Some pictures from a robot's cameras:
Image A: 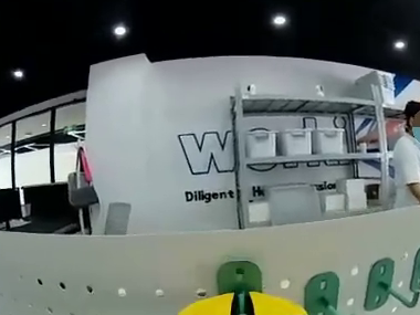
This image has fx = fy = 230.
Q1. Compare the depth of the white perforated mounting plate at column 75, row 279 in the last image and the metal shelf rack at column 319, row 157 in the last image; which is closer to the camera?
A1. white perforated mounting plate

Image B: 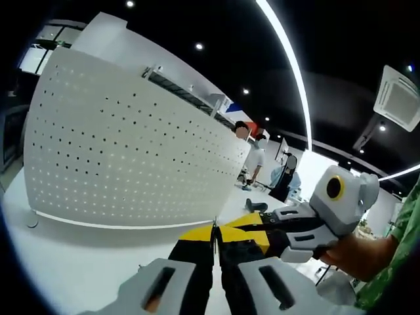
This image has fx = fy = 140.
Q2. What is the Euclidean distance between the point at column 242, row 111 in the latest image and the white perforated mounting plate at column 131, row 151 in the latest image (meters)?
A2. 4.50

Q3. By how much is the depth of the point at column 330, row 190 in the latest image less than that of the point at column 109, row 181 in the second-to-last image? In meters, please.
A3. 2.25

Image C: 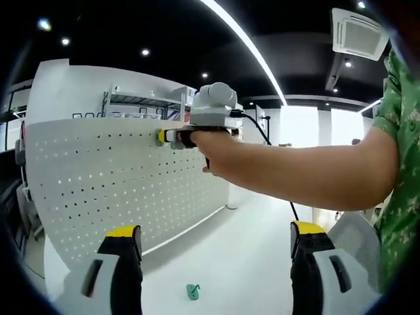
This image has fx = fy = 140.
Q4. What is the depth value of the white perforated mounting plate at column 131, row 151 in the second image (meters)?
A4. 0.26

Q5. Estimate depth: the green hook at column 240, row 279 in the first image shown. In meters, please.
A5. 0.11

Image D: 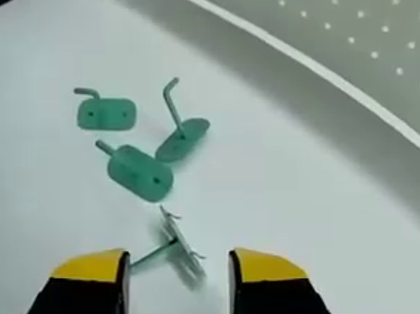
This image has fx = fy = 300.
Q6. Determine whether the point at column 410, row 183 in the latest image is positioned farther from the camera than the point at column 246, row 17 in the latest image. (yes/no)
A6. No.

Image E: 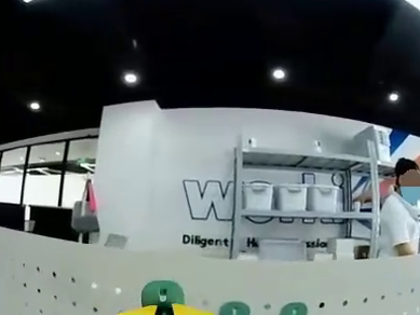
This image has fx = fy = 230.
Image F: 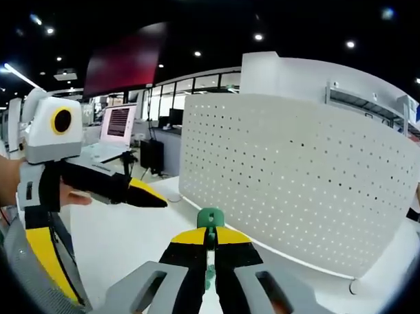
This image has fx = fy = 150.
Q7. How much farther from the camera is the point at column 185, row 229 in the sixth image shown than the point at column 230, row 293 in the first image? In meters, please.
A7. 0.26

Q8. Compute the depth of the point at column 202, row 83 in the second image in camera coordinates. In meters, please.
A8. 2.91

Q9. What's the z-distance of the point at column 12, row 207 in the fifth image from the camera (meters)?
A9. 1.89

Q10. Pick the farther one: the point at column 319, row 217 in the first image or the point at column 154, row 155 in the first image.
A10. point at column 154, row 155 in the first image

